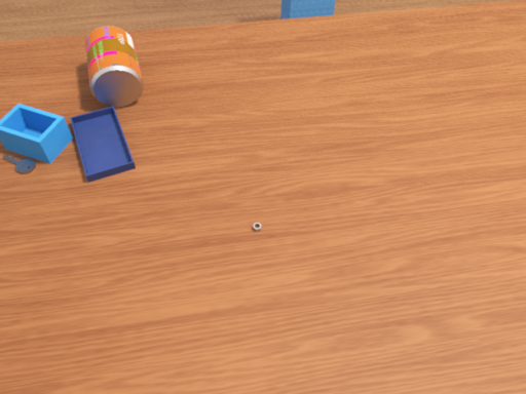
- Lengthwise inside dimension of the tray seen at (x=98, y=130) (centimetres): 11.6 cm
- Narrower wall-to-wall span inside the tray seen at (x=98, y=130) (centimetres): 5.9 cm
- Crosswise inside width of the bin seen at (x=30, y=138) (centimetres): 3.9 cm
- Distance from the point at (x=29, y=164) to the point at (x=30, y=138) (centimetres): 4.2 cm
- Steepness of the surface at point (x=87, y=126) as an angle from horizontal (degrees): 0°
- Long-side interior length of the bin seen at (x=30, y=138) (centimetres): 6.2 cm
